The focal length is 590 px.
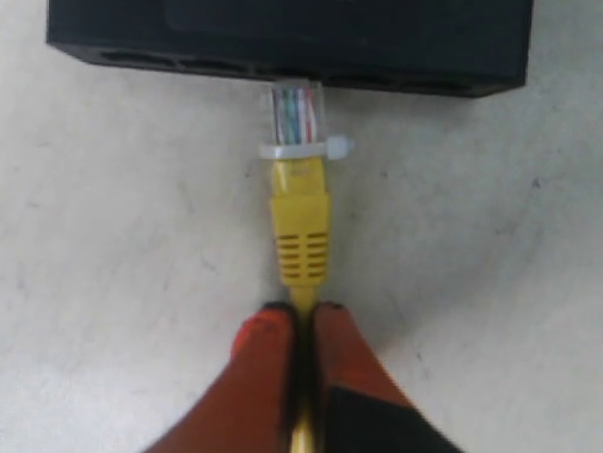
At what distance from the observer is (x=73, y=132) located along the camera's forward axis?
11.8cm

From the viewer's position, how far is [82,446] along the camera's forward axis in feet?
0.411

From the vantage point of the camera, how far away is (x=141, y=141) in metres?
0.119

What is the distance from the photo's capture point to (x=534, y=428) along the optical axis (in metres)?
0.131

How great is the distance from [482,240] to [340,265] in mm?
31

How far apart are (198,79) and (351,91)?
0.031m

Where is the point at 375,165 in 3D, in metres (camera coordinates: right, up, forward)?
(0.015, 0.013, 0.122)

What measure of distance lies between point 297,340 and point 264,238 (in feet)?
0.080

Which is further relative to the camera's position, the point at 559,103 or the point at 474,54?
the point at 559,103

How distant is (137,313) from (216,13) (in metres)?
0.064

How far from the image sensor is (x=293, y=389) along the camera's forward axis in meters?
0.100

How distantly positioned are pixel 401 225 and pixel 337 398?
1.98 inches

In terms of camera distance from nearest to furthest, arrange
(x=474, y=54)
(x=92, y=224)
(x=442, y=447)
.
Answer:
(x=442, y=447), (x=474, y=54), (x=92, y=224)

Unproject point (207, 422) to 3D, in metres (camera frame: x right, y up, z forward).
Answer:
(-0.012, -0.024, 0.076)

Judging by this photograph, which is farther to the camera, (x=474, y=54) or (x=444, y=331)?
(x=444, y=331)

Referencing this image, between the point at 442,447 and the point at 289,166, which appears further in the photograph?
the point at 289,166

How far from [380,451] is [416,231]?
0.200ft

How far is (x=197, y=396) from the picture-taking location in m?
0.126

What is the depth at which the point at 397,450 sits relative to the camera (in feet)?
0.233

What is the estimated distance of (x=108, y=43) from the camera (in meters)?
0.090

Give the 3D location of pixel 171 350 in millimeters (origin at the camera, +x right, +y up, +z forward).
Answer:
(-27, -26, 124)

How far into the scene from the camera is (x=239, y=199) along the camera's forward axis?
0.121 metres

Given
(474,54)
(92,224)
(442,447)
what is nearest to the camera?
(442,447)
